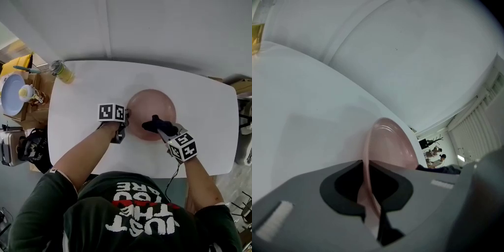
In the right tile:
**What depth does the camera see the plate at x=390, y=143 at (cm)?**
Roughly 20.0 centimetres from the viewpoint.

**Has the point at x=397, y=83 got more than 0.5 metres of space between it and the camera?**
Nope

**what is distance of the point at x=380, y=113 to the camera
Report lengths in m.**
The camera is 0.298 metres from the point at x=380, y=113.

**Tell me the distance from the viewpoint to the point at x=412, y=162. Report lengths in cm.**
Close to 21.6 centimetres.

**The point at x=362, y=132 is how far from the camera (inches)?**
Estimated at 6.4 inches.

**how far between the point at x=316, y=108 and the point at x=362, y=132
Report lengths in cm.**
Straight line: 10.4 centimetres.

